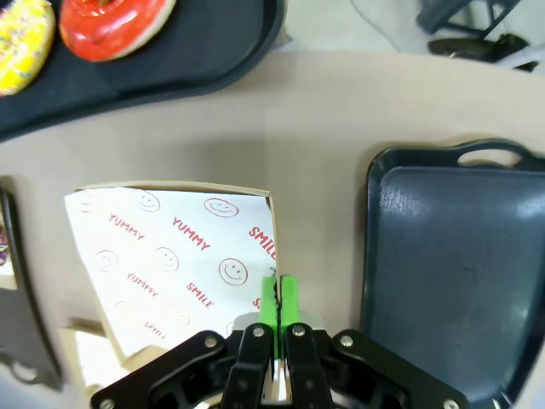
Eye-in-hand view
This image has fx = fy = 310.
**whats closer to the camera the box seen at 171,256 or the red donut seen at 115,20
(A) the box (B) the red donut**
A

**What's the 3D distance the red donut seen at 115,20 to the box seen at 171,256?
(A) 40.2 centimeters (B) 25.1 centimeters**
B

**How far from the camera would you say the point at 57,343 is?
(A) 95.5 centimeters (B) 61.8 centimeters (C) 39.9 centimeters (D) 147.7 centimeters**
C

**The point at 501,83 closer than 40 centimeters to the lens?
(A) No (B) Yes**
B

**Find the distance between the point at 179,387 and the camera.
(A) 4.6 centimeters (B) 8.3 centimeters**
B

**How far would I have to move to get from the point at 192,146 to the point at 501,83 in a straight line?
(A) 35.7 centimeters (B) 19.3 centimeters**
A

**the depth at the point at 111,54?
(A) 26.0 centimeters (B) 53.9 centimeters**
A

